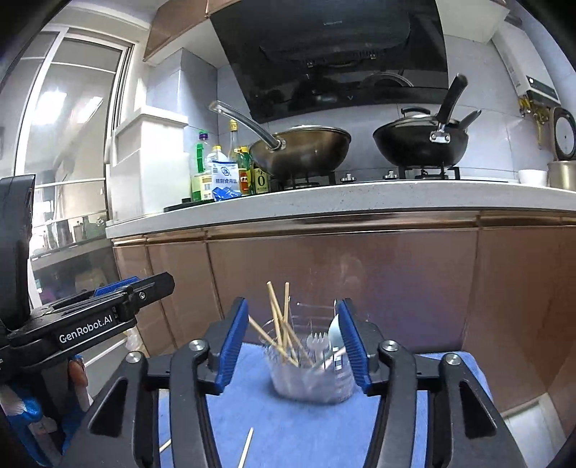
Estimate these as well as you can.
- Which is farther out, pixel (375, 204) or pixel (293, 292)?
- pixel (293, 292)
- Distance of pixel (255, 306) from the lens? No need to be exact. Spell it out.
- forty-six centimetres
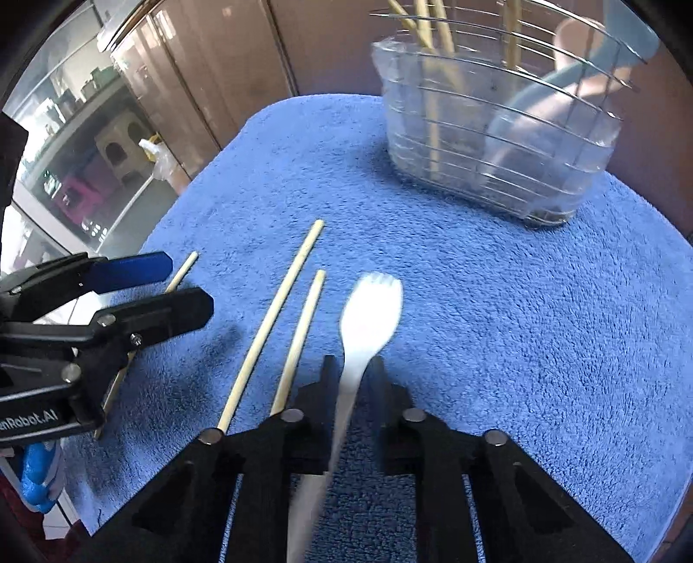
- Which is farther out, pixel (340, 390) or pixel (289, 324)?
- pixel (289, 324)
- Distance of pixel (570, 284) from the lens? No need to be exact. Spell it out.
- twelve centimetres
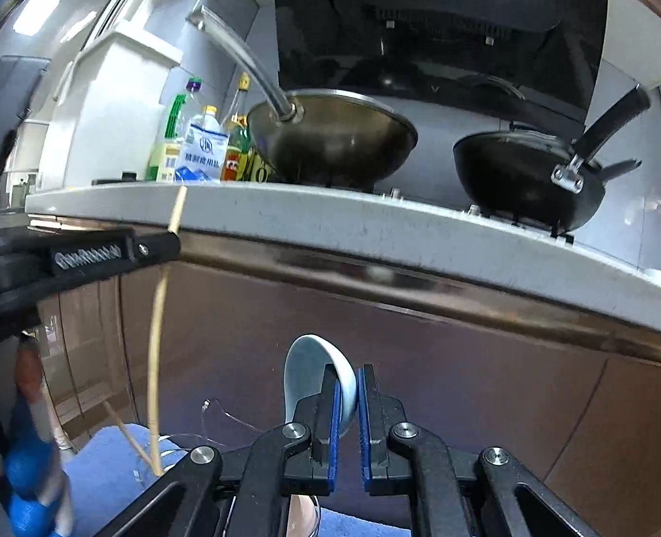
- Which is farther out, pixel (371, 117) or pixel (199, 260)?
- pixel (371, 117)
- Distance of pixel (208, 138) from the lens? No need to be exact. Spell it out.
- fifty-five centimetres
